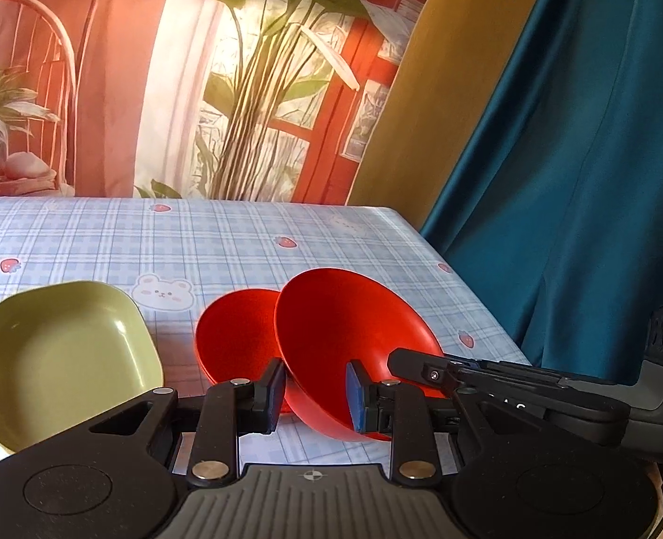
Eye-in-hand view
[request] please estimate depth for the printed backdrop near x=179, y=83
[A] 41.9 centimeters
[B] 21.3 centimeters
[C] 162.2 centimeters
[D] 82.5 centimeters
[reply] A
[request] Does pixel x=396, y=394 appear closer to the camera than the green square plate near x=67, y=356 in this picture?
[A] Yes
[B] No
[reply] A
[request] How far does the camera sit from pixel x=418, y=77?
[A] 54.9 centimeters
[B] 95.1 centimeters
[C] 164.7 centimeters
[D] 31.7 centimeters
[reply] A
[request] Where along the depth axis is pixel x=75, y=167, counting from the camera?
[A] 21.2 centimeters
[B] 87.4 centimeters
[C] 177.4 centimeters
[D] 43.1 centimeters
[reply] D
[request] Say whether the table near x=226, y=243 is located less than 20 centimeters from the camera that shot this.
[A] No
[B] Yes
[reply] A
